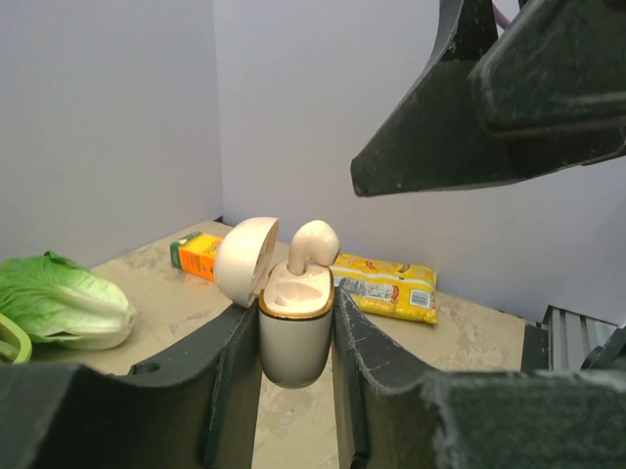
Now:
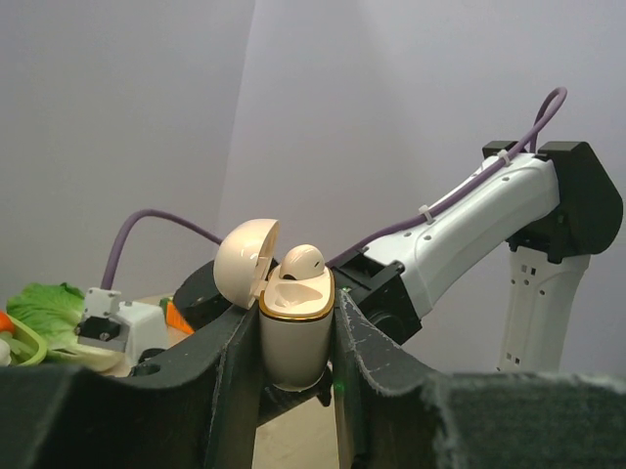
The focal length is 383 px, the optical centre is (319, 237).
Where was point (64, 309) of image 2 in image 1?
[50, 286]
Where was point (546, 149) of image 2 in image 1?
moved
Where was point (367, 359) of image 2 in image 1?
on the gripper
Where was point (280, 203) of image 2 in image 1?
[288, 106]
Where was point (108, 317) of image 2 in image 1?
moved
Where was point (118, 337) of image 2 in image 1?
moved
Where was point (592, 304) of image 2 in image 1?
out of view
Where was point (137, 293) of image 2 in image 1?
[146, 238]
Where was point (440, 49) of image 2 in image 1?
out of view
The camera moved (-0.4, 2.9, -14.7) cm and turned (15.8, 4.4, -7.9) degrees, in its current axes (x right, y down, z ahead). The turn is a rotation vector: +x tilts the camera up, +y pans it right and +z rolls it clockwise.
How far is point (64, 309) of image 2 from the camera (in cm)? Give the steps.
Same point in image 1: (50, 286)
Lens distortion: small
Corrected for the turn = (50, 286) rotated by (-15.8, -4.4, 7.9) degrees = (-29, 361)
Disparity in x = -29 - 64 = -93 px
Pixels from centre = -29 - 319 = -348 px
Depth = (focal length × move right - pixels from centre × move ahead) / disparity = (383 × (-0.4) - (-348) × (-14.7)) / (-93) = (-153.2 - 5115.6) / (-93) = -5268.8 / (-93) = 56.7 cm
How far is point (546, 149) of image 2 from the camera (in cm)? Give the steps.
Same point in image 1: it moved, so can't triangulate
Estimated depth ≈ 32.2 cm
